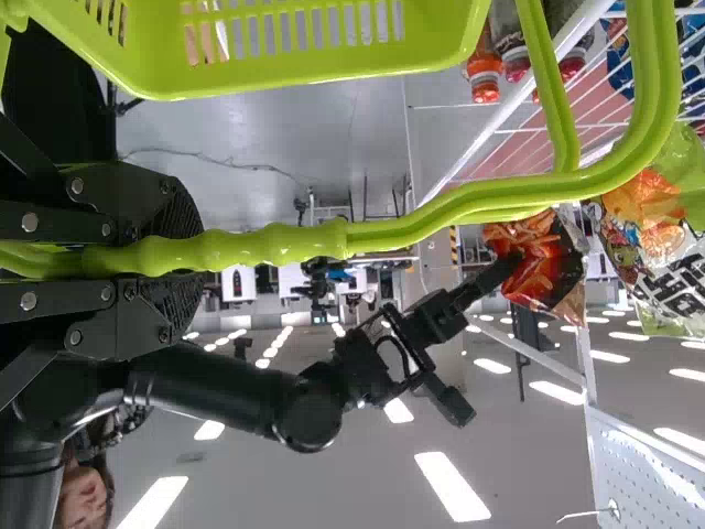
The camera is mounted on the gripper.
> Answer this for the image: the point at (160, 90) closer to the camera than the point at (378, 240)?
nope
